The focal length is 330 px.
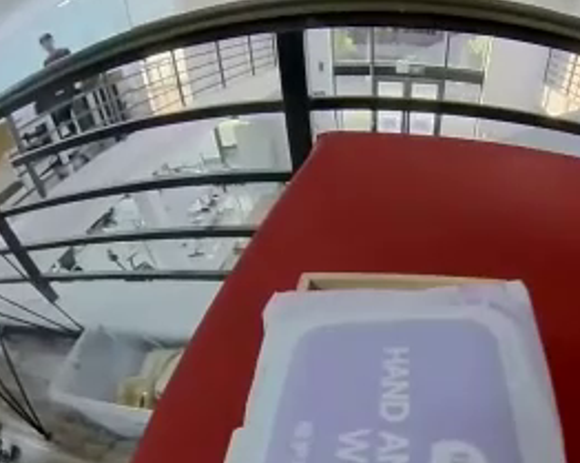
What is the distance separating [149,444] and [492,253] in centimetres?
37.8

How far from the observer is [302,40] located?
76.2cm

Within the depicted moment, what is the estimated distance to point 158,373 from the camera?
111.9 cm

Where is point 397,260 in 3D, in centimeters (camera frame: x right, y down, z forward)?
(11.3, 2.8, 34.6)

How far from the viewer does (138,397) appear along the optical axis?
102.6 centimetres

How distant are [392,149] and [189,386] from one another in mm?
543

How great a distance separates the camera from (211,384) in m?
0.249

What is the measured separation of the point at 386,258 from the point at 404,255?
20 mm

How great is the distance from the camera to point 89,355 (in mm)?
1094

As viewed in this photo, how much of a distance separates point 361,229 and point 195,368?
24.6cm

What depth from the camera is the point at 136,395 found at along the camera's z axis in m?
1.034

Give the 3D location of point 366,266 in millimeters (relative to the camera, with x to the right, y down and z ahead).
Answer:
(78, 35, 344)

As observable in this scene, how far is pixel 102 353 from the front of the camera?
1128 mm

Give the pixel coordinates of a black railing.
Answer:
(572,43)

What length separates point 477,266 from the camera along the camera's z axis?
315 mm
